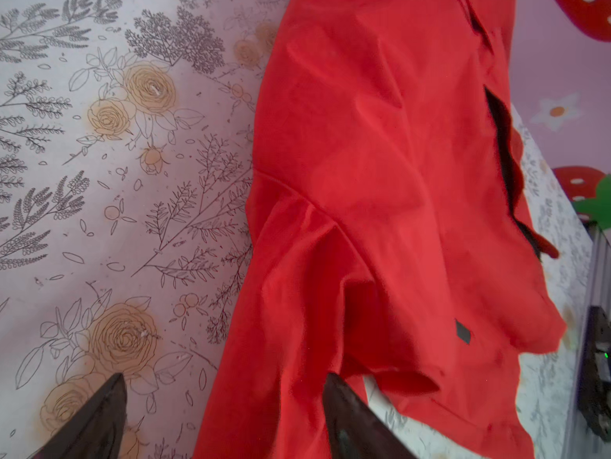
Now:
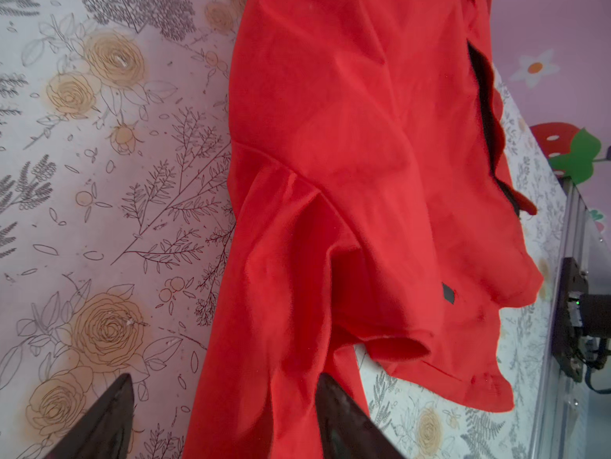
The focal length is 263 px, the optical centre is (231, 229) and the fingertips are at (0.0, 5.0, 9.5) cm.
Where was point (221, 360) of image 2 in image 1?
[232, 376]
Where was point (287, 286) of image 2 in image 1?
[301, 312]
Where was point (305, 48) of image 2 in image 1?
[327, 90]
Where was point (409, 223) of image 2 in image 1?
[422, 260]
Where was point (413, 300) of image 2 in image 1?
[424, 335]
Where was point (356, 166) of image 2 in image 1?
[372, 201]
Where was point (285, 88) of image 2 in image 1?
[307, 125]
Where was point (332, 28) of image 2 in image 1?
[353, 74]
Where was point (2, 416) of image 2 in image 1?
[19, 414]
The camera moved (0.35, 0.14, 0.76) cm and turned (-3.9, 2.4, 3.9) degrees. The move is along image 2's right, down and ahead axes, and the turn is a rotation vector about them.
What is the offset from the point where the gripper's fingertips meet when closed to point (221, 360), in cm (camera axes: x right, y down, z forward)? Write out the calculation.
Match in image 1: (232, 376)
Lens distortion: small
Corrected for the turn = (232, 376) rotated by (3.9, -2.4, -3.9) degrees = (230, 353)
Disparity in x = 230 - 221 = 9 px, too small to triangulate
Depth ≈ 13.2 cm
Right of the camera ≈ -0.5 cm
Down from the camera ≈ 6.1 cm
Offset = (right, down, depth) - fingertips = (-0.5, 6.1, 13.2) - (0.0, 5.0, 9.5) = (-0.5, 1.1, 3.7) cm
Between the fingers? no
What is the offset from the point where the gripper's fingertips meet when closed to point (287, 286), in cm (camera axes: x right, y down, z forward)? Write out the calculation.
Match in image 1: (301, 312)
Lens distortion: small
Corrected for the turn = (301, 312) rotated by (3.9, -2.4, -3.9) degrees = (293, 288)
Disparity in x = 293 - 287 = 6 px, too small to triangulate
Depth ≈ 14.3 cm
Right of the camera ≈ 3.0 cm
Down from the camera ≈ 2.9 cm
Offset = (right, down, depth) - fingertips = (3.0, 2.9, 14.3) - (0.0, 5.0, 9.5) = (3.0, -2.1, 4.8) cm
Between the fingers? no
